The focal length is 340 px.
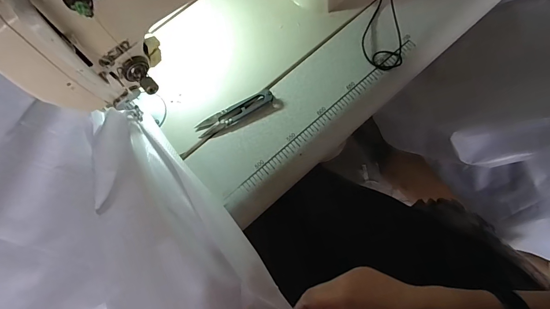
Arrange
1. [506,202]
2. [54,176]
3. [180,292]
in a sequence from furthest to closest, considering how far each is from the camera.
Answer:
[506,202], [54,176], [180,292]

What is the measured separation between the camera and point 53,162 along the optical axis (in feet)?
1.29

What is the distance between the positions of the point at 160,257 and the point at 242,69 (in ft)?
0.83

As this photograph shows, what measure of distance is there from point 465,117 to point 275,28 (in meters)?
0.38

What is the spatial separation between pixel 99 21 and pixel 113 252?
23.7cm

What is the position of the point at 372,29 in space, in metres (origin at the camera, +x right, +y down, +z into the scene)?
(0.130, -0.167, 0.448)

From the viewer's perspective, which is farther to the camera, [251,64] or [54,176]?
[251,64]

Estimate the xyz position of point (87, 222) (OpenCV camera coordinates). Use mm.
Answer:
(-208, 76, 373)

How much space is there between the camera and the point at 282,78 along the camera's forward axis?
43.7cm

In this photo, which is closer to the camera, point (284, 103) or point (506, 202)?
point (284, 103)

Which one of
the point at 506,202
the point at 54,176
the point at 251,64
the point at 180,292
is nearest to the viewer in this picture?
the point at 180,292

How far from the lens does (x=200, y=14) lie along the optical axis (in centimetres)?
48.5

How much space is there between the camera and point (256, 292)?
0.34 m

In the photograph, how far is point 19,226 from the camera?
0.37 meters

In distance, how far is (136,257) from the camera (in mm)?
360

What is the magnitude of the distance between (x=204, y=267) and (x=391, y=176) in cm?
85.6

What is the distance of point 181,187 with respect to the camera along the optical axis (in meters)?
0.39

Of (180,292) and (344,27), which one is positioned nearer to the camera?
(180,292)

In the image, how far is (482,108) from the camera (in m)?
0.58

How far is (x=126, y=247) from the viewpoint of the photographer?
36.4 centimetres

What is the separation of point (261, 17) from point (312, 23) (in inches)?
2.88

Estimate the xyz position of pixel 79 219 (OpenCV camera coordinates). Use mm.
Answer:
(-218, 73, 375)

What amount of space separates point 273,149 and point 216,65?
0.15 metres
